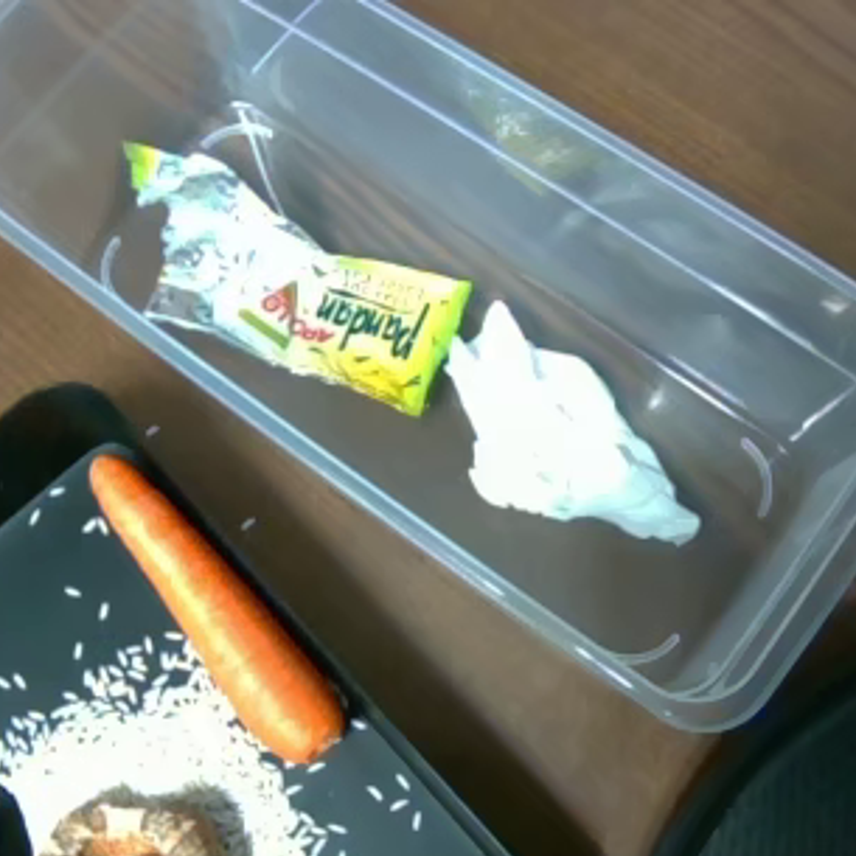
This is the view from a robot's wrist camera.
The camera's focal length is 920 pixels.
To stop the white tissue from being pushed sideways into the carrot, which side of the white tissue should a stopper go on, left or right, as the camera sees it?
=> left
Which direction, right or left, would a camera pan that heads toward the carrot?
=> left
